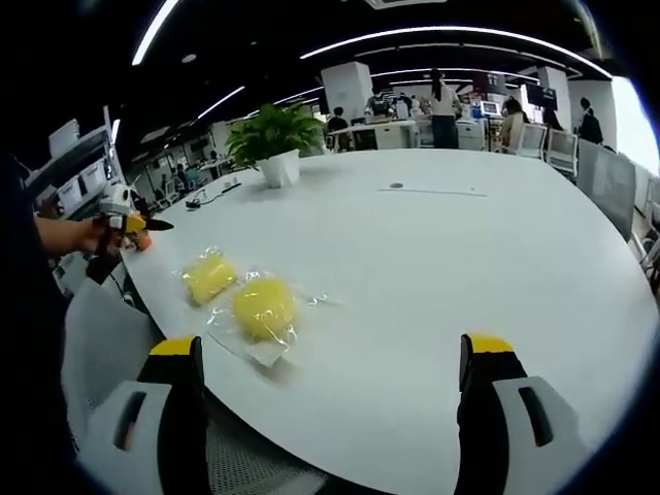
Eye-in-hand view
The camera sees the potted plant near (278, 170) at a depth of 76.2 centimeters.
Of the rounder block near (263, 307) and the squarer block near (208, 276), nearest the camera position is the rounder block.
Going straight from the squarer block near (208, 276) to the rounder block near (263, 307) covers 15.6 centimeters.
